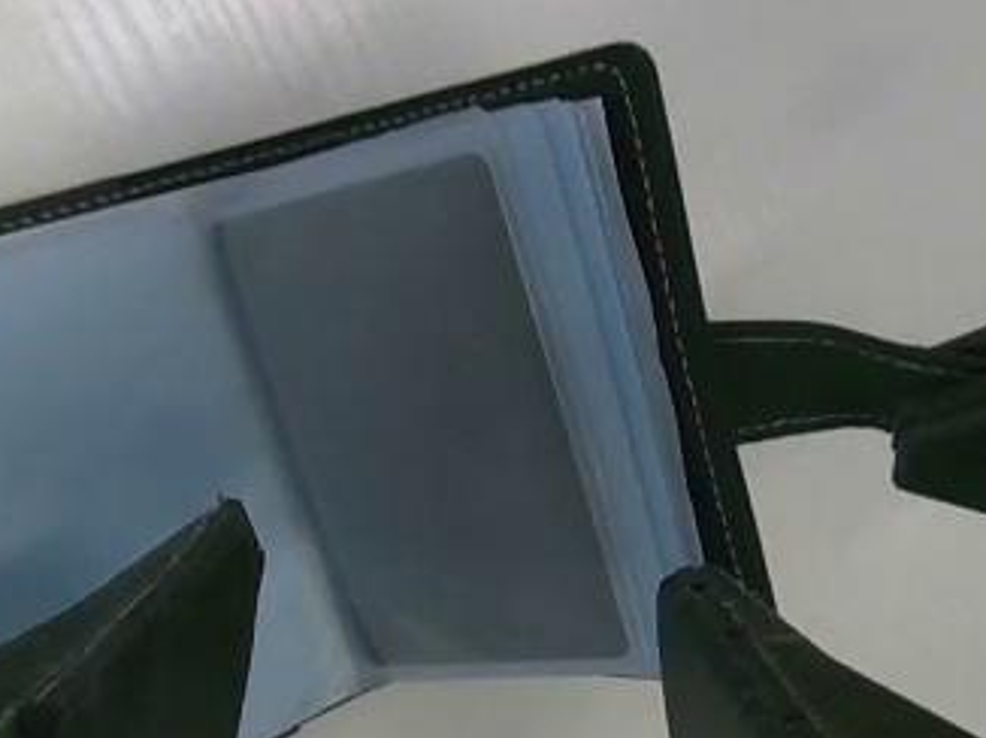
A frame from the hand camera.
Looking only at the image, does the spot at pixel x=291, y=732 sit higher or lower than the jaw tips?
lower
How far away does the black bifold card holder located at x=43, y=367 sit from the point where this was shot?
about 7.2 inches
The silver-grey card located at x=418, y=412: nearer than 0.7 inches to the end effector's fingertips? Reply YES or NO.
NO
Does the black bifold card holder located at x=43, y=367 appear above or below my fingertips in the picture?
above
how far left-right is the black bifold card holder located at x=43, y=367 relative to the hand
left: 2.6 inches
